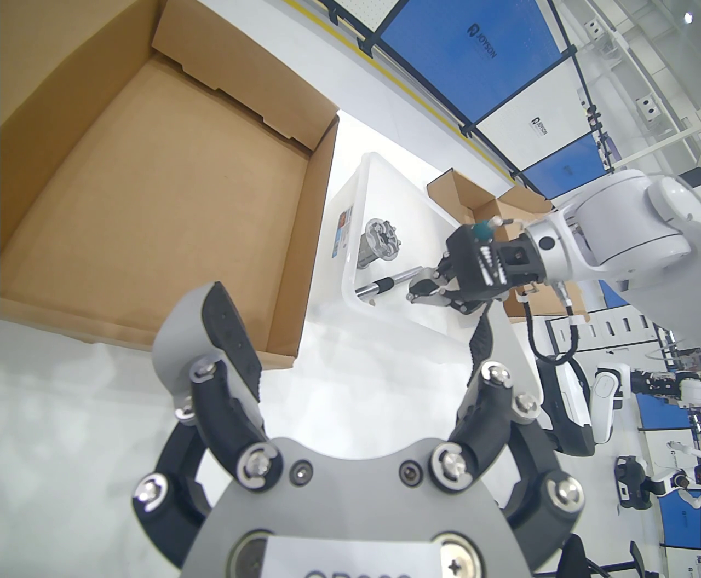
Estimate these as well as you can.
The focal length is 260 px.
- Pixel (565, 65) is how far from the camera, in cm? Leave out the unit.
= 215.8
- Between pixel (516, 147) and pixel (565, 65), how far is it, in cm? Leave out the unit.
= 92.2
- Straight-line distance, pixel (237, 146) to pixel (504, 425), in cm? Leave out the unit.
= 37.7
